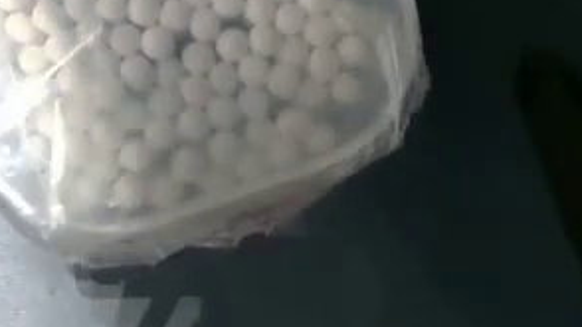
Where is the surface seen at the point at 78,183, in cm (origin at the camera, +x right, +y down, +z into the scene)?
(-2.8, 0.3, 8.4)

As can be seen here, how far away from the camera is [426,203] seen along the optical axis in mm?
178

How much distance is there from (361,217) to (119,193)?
0.10m

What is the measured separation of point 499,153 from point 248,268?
7.2 centimetres

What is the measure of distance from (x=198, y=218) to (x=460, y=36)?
0.11 metres

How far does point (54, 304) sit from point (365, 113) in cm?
10.3

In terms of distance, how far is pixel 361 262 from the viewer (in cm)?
17.5

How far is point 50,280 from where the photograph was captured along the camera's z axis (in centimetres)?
16.1

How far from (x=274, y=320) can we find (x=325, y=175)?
0.08m

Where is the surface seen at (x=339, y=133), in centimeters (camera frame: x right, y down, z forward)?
(0.6, -0.4, 9.5)

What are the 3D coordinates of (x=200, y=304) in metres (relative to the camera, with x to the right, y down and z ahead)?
(-0.023, 0.035, 0.166)

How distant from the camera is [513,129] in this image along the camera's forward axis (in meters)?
0.18

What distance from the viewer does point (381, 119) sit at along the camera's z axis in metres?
0.10

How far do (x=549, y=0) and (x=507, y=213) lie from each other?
0.193 ft

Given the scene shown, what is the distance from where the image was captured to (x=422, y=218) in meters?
0.18

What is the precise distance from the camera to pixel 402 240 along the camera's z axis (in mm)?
177

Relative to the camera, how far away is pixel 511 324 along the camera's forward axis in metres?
0.18

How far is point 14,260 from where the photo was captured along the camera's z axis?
0.523 feet
